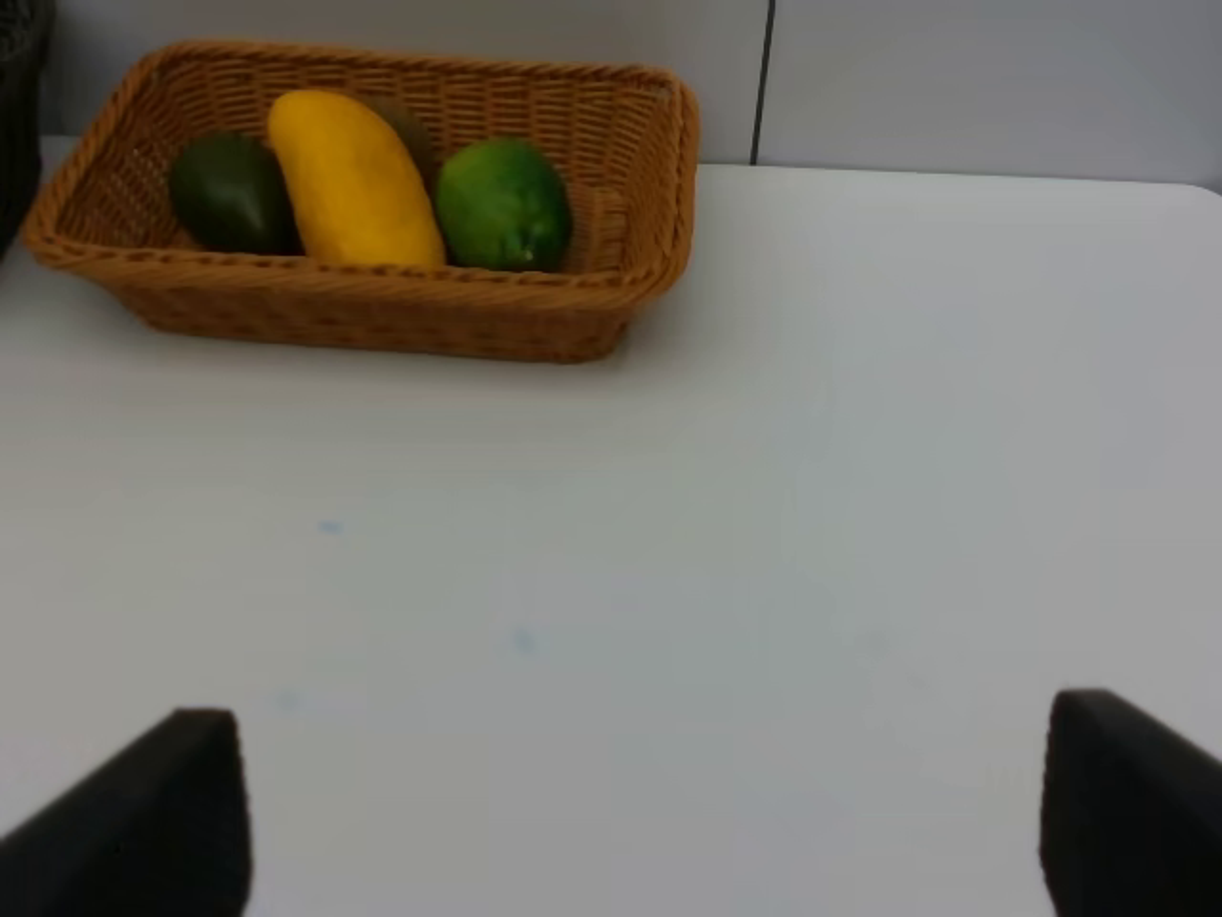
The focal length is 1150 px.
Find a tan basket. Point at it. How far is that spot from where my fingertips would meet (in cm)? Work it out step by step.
Where the fingertips would meet: pixel (652, 761), depth ≈ 12.0 cm
Tan basket: pixel (382, 314), depth ≈ 51.2 cm
Forward = object depth - fingertip depth = 51.2 - 12.0 = 39.2 cm
Right of the fingertips ≈ -10.4 cm
Down from the fingertips ≈ -9.8 cm
Distance = sqrt(forward^2 + right^2 + down^2) = sqrt(39.2^2 + (-10.4)^2 + (-9.8)^2) = 41.7 cm
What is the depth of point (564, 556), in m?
0.465
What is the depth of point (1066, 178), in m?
0.656
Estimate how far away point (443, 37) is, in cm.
61.7
